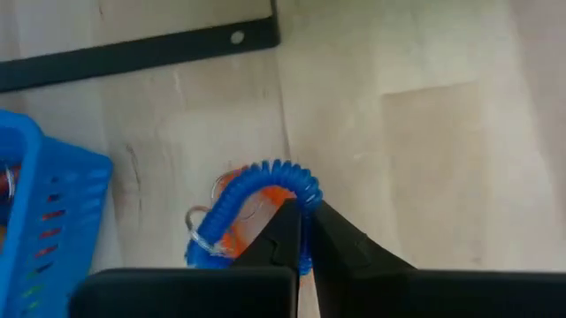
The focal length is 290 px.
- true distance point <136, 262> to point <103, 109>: 8.0 centimeters.
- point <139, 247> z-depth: 14.4 centimeters.
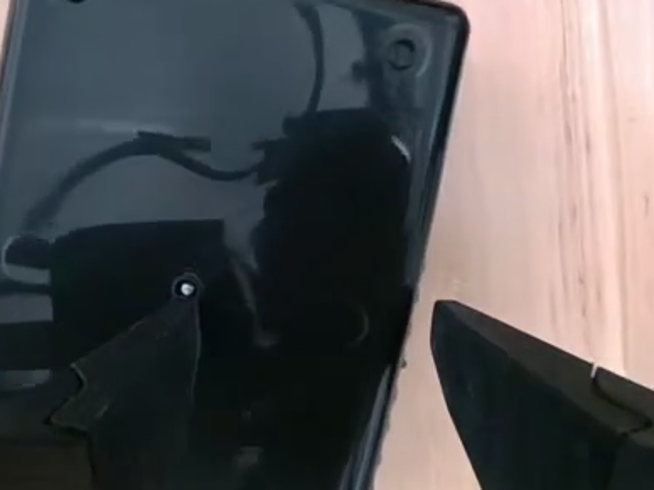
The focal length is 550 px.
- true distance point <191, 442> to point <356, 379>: 3.5 centimeters.
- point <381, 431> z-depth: 11.5 centimeters.
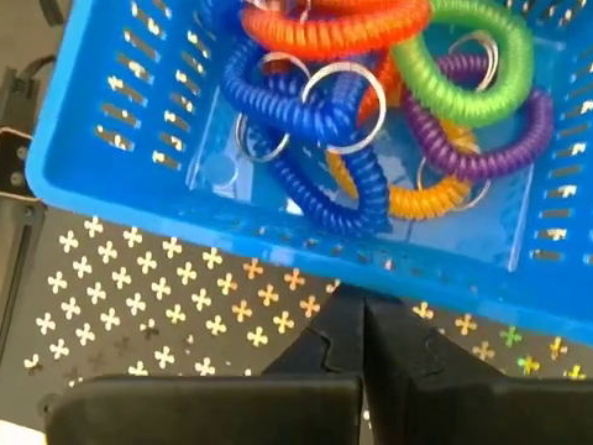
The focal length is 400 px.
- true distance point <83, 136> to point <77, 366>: 9.5 centimeters.
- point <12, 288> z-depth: 30.7 centimeters.
